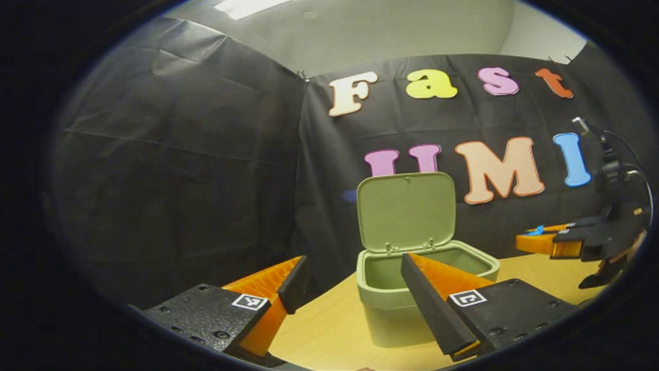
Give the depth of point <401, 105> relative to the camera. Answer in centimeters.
Approx. 80.9 cm
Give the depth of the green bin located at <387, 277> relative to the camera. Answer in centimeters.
Approx. 36.5 cm
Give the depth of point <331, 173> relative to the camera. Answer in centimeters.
Approx. 94.9 cm
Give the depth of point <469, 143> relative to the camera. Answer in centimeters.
Approx. 63.0 cm
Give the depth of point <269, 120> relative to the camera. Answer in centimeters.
Approx. 85.4 cm
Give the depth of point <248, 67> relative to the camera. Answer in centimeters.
Approx. 74.4 cm
